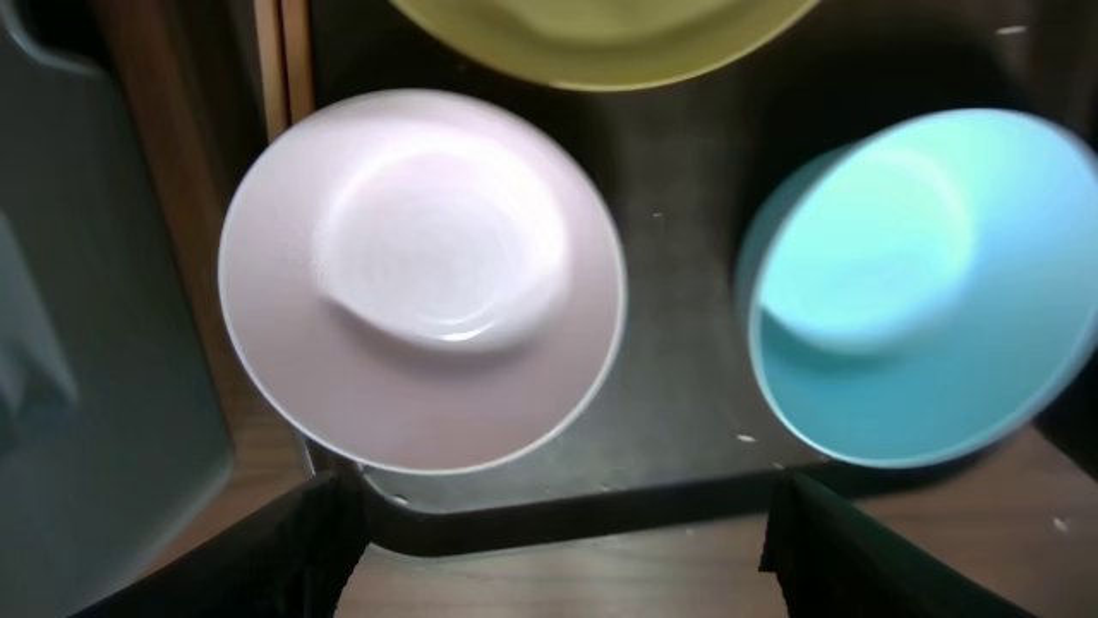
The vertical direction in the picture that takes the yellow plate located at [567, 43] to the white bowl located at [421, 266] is down.
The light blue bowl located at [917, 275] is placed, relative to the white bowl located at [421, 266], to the right in this shot.
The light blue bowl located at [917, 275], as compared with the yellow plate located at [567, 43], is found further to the right in the image.
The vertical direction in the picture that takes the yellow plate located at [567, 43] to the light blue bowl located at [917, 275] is down.
